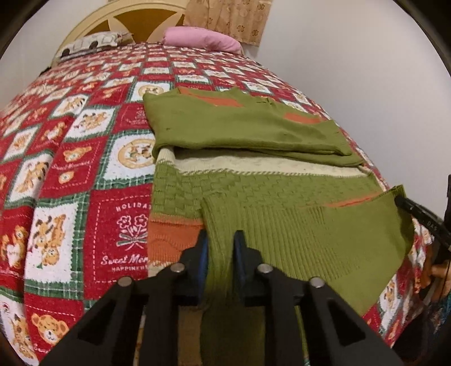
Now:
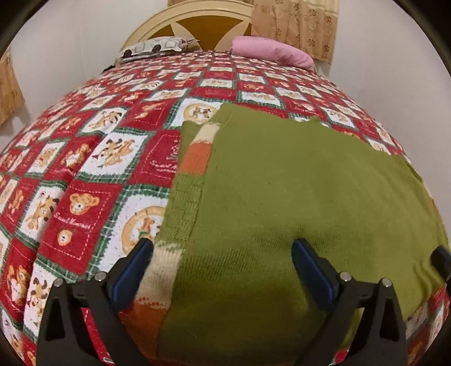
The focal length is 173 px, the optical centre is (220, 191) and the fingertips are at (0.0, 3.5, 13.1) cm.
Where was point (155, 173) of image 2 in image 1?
[131, 125]
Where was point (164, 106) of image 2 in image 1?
[122, 88]
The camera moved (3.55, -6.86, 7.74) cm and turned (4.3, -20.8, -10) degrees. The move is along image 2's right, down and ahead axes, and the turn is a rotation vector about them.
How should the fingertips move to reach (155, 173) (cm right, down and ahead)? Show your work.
In image 1: (131, 125)
Lens distortion: too large to triangulate
Estimated depth ≈ 15.5 cm
Right of the camera ≈ -6.1 cm
Down from the camera ≈ -1.7 cm
Offset = (right, down, depth) − fingertips = (-6.1, -1.7, 15.5) − (0.0, 3.5, 13.1) = (-6.1, -5.2, 2.4) cm
Between the fingers? no
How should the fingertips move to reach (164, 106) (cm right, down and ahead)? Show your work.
In image 1: (122, 88)
Lens distortion: too large to triangulate
Estimated depth ≈ 23.4 cm
Right of the camera ≈ -8.6 cm
Down from the camera ≈ -13.2 cm
Offset = (right, down, depth) − fingertips = (-8.6, -13.2, 23.4) − (0.0, 3.5, 13.1) = (-8.6, -16.7, 10.3) cm
Between the fingers? no
